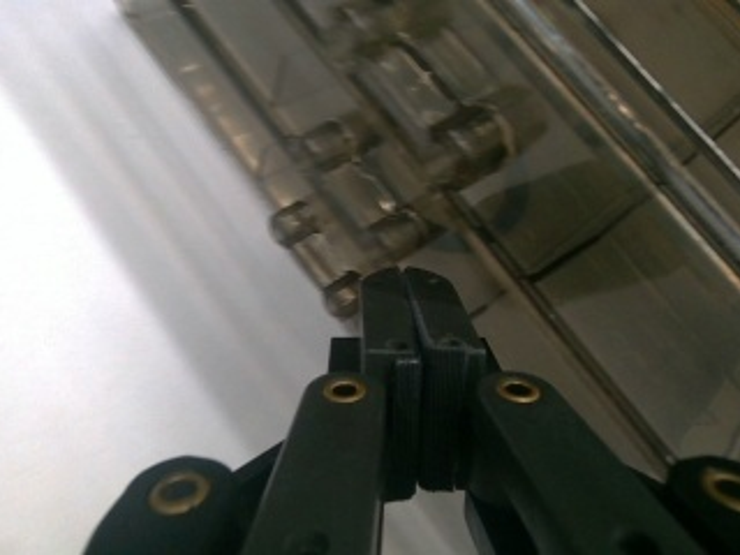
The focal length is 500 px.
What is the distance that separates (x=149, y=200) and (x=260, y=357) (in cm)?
5.8

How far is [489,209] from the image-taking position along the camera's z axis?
0.087 m

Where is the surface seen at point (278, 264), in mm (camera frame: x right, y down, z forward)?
(-28, -4, 153)

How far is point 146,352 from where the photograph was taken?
13.3 cm

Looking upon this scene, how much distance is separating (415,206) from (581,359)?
0.041 metres

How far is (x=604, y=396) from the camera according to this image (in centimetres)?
8.9

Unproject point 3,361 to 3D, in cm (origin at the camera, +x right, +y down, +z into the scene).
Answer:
(-9.1, 2.1, 12.2)

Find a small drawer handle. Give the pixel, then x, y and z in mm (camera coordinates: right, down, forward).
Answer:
(338, 209), at (-7, -15, 110)

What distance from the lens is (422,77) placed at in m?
0.079

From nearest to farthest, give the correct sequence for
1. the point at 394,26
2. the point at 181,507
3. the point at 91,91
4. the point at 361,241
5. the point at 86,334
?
1. the point at 181,507
2. the point at 394,26
3. the point at 361,241
4. the point at 86,334
5. the point at 91,91

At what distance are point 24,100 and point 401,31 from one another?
13.0 cm

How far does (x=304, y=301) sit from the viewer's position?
0.495 feet

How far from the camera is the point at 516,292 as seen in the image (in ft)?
0.296

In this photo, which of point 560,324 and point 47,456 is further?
point 47,456

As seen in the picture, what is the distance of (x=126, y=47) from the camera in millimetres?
166

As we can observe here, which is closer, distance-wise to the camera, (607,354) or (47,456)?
(607,354)

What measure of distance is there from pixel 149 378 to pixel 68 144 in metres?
0.076

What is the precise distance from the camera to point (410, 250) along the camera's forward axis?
0.098m
